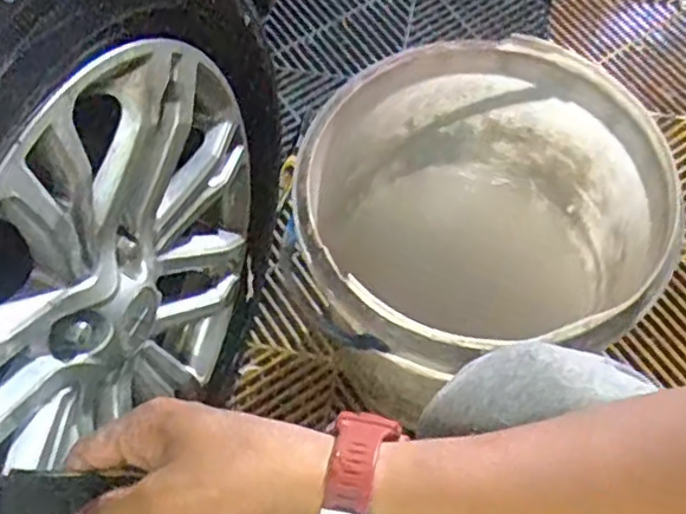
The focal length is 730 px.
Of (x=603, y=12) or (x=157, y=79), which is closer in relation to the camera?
(x=157, y=79)

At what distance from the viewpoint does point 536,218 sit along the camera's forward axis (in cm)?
75.9

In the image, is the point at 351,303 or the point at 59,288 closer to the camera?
the point at 59,288

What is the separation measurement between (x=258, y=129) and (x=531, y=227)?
304 millimetres

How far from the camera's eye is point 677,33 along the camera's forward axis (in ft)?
3.337

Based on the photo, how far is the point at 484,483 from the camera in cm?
33.1

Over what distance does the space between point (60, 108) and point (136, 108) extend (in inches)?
3.41

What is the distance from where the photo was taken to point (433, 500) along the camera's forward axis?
33.0 cm

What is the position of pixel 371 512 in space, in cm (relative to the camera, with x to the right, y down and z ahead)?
(1.3, 11.5, 32.9)

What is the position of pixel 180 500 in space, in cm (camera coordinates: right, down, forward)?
(-7.4, 11.1, 33.5)

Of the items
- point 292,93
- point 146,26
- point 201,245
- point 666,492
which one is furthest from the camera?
point 292,93

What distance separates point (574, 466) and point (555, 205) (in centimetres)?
46.4

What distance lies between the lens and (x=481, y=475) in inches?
13.17

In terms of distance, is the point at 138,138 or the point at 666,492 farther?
the point at 138,138

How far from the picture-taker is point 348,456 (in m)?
0.336

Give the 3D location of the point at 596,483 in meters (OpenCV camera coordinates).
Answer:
(0.113, 0.101, 0.323)

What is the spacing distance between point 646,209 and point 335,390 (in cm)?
38.6

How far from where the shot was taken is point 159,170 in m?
0.548

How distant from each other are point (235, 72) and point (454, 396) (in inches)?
13.02

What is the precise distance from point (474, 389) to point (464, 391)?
0.010 m

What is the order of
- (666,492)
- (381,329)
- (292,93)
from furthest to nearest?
(292,93) → (381,329) → (666,492)

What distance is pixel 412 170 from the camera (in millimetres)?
771

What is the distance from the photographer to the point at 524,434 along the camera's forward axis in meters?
0.347
